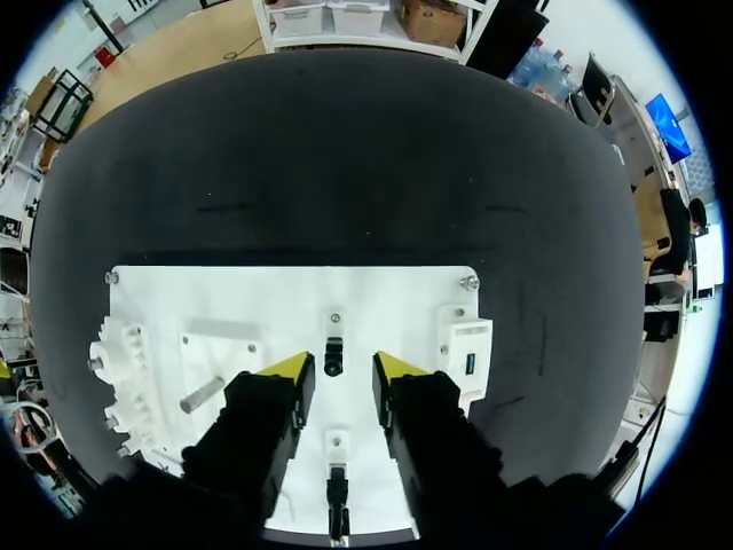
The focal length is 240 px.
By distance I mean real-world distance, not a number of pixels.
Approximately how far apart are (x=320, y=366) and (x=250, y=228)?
96 mm

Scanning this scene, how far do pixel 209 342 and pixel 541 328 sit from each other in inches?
9.55

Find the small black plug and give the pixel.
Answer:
[333,355]

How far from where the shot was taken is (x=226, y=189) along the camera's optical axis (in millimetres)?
147

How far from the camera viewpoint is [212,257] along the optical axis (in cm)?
14.3

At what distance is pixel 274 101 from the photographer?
0.156m

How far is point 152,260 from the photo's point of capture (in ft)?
0.459

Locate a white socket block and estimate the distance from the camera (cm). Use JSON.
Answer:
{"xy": [467, 351], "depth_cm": 11.8}

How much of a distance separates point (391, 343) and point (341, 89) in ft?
0.637

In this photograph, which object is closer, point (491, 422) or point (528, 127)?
point (491, 422)

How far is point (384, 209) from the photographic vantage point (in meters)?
0.150

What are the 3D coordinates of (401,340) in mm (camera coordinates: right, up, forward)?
(28, -43, 137)

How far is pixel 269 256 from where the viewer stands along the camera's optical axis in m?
0.145

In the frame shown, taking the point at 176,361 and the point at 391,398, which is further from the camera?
the point at 176,361

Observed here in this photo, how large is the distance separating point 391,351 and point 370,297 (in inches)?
1.36

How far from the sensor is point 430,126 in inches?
6.26

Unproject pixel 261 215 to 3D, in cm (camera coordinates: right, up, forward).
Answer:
(-5.9, 3.4, 14.7)

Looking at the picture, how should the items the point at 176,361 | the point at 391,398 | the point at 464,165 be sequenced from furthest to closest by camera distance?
the point at 464,165, the point at 176,361, the point at 391,398

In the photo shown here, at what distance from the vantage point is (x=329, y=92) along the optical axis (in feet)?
0.521
